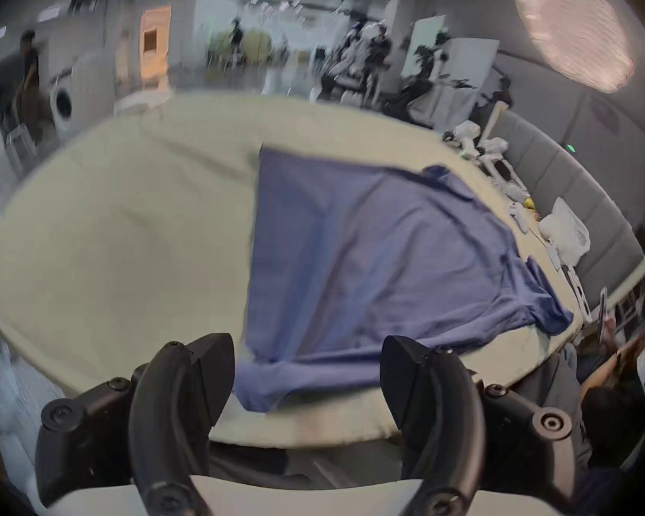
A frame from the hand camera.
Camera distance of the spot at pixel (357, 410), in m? 0.177
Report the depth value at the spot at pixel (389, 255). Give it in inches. 11.1
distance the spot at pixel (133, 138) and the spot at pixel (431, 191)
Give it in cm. 70.1
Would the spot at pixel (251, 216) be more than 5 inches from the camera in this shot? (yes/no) yes
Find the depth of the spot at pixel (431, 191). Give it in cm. 42.8
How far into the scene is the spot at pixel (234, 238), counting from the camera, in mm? 249
